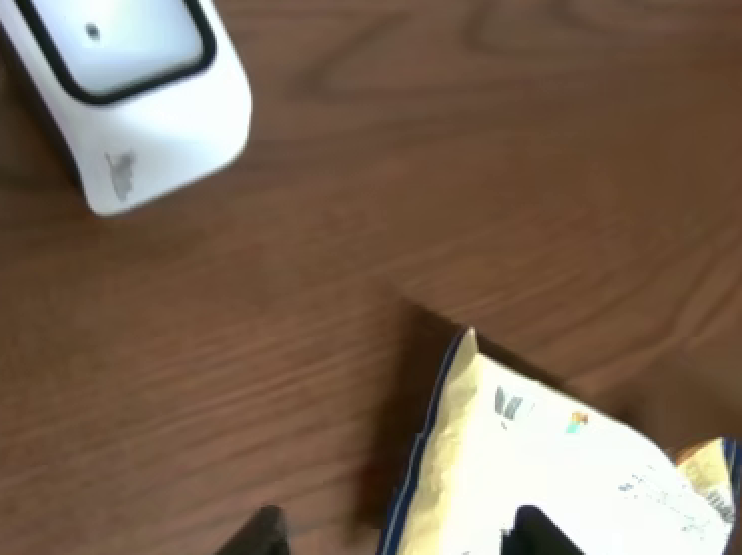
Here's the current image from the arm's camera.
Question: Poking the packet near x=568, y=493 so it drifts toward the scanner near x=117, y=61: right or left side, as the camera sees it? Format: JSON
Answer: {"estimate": "right"}

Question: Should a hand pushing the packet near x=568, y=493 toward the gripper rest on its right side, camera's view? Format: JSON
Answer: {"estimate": "yes"}

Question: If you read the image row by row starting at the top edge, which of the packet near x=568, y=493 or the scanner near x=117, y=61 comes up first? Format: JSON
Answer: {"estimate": "the scanner"}

